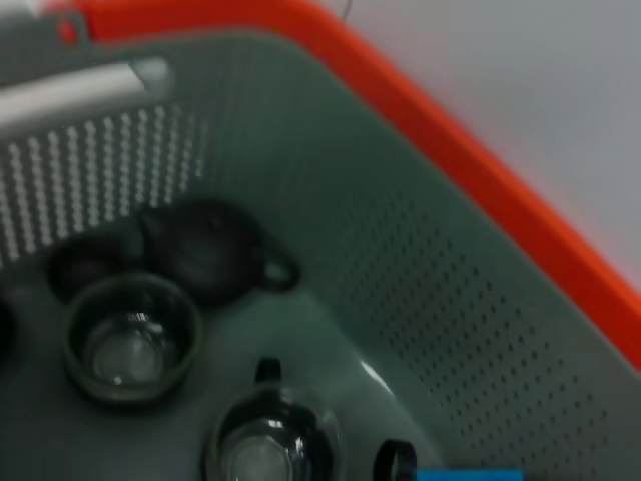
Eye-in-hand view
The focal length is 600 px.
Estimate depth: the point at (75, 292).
roughly 38.4 cm
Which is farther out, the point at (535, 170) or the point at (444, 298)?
the point at (444, 298)
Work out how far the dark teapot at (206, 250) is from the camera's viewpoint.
roughly 39.5 cm
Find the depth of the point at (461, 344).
roughly 35.4 cm
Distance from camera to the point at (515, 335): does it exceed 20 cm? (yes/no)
yes
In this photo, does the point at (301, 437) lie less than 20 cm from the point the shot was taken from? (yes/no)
no
